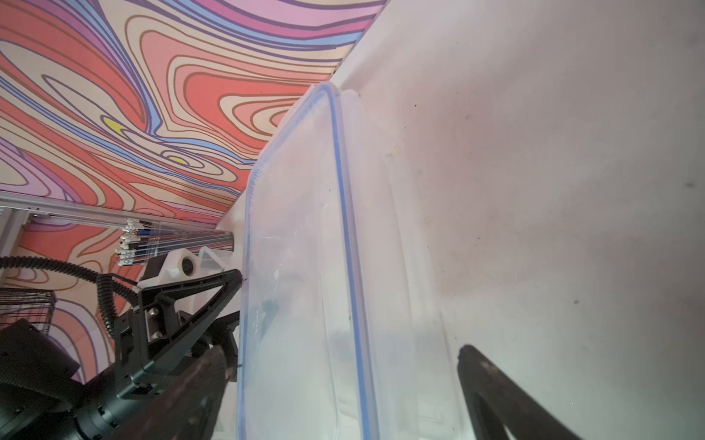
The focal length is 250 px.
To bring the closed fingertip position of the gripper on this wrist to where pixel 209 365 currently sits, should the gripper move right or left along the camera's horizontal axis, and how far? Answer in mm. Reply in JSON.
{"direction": "left", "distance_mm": 46}

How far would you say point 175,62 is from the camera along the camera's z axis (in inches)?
13.47

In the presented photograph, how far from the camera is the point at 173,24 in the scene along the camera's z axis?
303 millimetres

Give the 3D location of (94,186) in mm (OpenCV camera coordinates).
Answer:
(-535, -67, 537)

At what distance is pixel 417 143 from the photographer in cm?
21.4

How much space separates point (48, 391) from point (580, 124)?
398 millimetres

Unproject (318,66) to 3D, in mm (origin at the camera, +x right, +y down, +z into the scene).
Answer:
(-32, -213, 368)

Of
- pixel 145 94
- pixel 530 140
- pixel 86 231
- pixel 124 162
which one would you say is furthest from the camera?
pixel 86 231

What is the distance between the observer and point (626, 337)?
110mm

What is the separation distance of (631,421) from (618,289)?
0.051 metres

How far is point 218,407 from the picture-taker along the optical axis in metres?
0.090

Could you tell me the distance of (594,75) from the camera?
0.132 metres

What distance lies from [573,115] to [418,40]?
15.0 cm

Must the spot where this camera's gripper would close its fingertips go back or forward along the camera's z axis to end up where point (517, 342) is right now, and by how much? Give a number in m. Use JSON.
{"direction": "forward", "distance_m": 0.044}

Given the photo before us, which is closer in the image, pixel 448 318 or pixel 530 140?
pixel 530 140

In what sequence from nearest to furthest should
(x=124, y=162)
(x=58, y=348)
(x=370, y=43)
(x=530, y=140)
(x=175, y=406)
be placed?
(x=175, y=406), (x=530, y=140), (x=58, y=348), (x=370, y=43), (x=124, y=162)

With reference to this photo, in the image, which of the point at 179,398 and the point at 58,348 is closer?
the point at 179,398

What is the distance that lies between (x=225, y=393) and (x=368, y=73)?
1.764ft

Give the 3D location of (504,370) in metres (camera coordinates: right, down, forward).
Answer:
(0.095, 0.081, 0.142)

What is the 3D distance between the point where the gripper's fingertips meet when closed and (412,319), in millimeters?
113

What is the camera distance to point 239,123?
44.0 cm

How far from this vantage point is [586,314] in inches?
4.74

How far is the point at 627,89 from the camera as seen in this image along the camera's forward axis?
12.2cm

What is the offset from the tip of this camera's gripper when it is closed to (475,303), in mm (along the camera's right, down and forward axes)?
(87, 0, 64)

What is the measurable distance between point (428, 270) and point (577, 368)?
8.9 cm

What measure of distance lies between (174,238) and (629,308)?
0.578 meters
